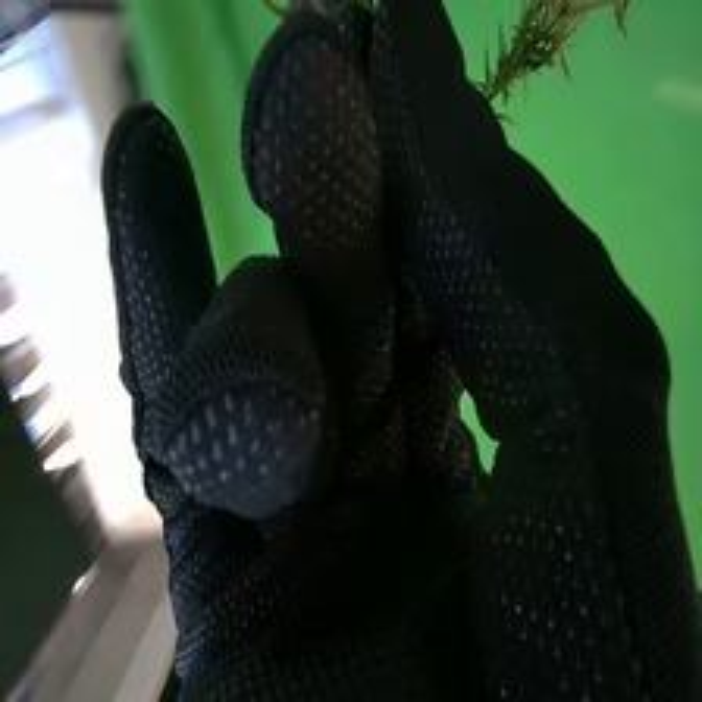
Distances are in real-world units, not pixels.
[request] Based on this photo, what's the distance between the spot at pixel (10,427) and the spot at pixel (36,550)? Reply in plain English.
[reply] From the spot at pixel (10,427) to the spot at pixel (36,550) it is 10.9 centimetres.
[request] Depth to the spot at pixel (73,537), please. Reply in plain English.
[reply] From the viewpoint of this photo, the spot at pixel (73,537) is 56.8 centimetres away.
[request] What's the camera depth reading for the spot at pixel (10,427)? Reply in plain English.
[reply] The estimated depth of the spot at pixel (10,427) from the camera is 52.2 centimetres.
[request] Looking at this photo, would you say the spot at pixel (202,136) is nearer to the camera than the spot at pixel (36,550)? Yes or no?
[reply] no
